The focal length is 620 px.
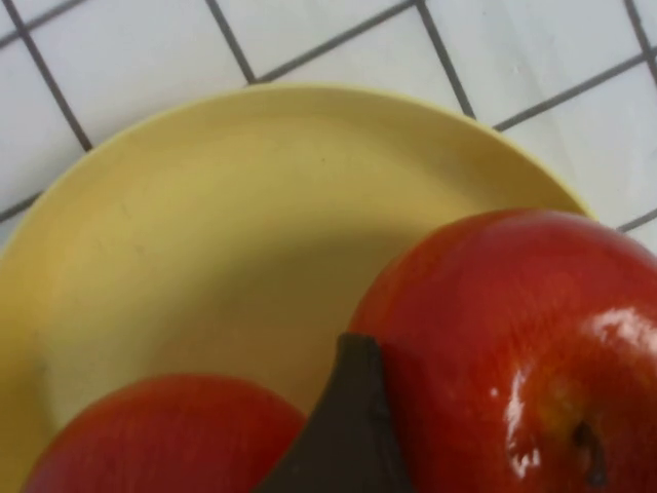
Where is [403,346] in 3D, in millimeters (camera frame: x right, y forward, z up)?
(12, 98, -14)

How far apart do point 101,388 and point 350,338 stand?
0.106 m

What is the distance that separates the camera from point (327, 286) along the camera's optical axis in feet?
0.588

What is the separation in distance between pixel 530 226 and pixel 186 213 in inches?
4.04

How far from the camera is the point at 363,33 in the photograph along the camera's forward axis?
171 millimetres

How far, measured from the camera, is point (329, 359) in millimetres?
182

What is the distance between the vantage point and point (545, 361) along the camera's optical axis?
93 millimetres

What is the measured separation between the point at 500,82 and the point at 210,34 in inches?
3.17

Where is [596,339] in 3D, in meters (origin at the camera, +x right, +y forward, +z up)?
(0.041, 0.095, -0.012)

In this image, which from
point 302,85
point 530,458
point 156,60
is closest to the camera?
point 530,458

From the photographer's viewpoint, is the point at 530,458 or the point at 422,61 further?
the point at 422,61

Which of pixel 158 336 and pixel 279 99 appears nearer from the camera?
pixel 279 99

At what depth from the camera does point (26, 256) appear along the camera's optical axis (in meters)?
0.166

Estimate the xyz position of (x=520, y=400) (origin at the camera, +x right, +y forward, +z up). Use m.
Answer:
(0.028, 0.090, -0.020)

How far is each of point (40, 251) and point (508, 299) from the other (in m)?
0.127

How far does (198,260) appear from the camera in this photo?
0.178 m

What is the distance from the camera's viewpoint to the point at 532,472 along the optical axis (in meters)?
0.090

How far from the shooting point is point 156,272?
17.9 cm

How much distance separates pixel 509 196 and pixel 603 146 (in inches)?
1.33

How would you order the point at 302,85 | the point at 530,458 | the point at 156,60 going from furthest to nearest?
the point at 156,60
the point at 302,85
the point at 530,458

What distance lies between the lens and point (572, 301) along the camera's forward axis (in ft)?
0.311

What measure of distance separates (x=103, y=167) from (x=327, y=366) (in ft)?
0.271

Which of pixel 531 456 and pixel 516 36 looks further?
pixel 516 36
